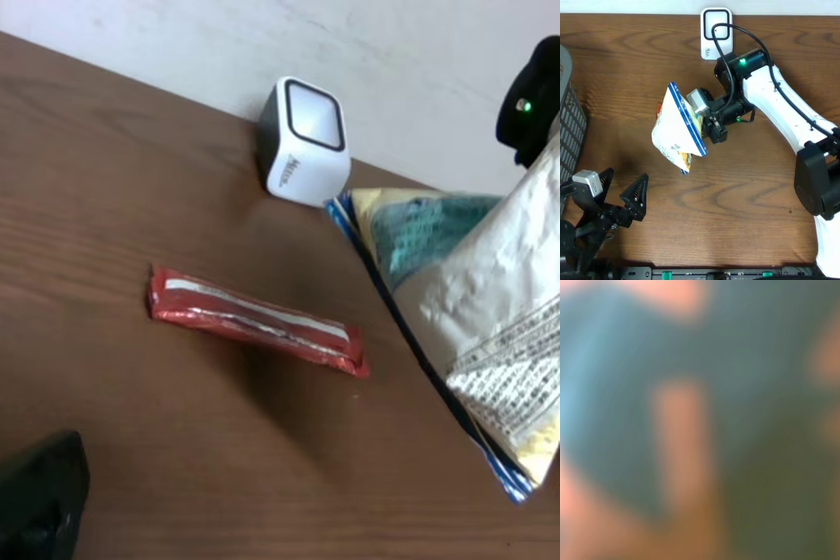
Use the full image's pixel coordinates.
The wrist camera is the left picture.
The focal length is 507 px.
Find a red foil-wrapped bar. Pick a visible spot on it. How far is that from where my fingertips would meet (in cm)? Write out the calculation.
Where the fingertips would meet: pixel (316, 459), depth ≈ 9.5 cm
Red foil-wrapped bar: pixel (258, 318), depth ≈ 39.2 cm
Forward = object depth - fingertip depth = 39.2 - 9.5 = 29.7 cm
Right of the fingertips ≈ -4.8 cm
Down from the fingertips ≈ -0.5 cm
Straight-line distance = √(forward² + right² + down²) = √(29.7² + (-4.8)² + (-0.5)²) = 30.1 cm
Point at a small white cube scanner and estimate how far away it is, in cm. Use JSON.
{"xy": [306, 143], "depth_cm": 51.4}
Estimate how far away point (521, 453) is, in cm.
17.7
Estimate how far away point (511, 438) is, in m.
0.18
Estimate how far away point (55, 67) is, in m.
0.50
